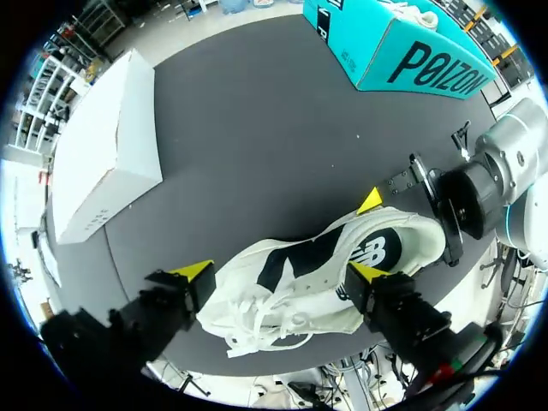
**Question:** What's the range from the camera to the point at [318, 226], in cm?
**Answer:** Around 22.6 cm

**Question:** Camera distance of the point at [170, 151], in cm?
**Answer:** Around 24.4 cm

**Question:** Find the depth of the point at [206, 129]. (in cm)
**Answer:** Around 24.2 cm

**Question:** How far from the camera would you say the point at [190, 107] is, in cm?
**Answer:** Around 24.6 cm

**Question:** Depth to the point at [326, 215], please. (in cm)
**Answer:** Around 22.6 cm

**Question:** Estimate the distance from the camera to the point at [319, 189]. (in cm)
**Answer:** Around 22.8 cm

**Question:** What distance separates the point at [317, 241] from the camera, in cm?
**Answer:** Around 17.2 cm

